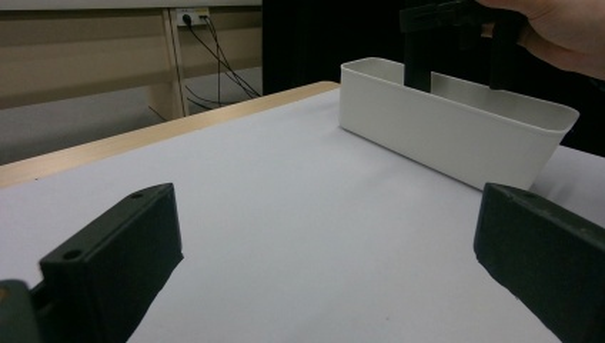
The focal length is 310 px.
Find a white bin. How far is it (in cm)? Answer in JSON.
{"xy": [484, 133], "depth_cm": 33.5}
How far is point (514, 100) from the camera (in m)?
0.378
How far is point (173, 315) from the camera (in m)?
0.221
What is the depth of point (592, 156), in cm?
48.1
